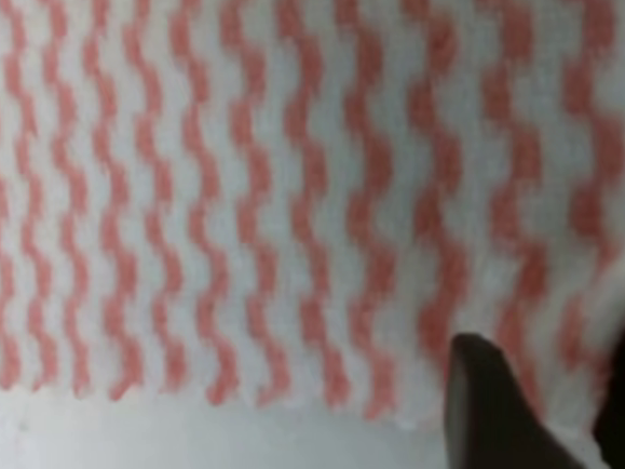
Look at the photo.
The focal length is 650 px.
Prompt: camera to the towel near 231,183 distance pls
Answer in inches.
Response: Around 5.9 inches.

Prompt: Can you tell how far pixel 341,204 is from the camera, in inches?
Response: It's roughly 5.6 inches from the lens.

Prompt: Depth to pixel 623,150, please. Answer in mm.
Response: Approximately 121 millimetres.

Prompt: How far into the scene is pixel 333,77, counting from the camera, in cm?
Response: I'd say 13.8 centimetres.

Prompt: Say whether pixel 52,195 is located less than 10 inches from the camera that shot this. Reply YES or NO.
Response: YES

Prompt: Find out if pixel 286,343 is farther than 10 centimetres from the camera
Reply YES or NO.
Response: YES

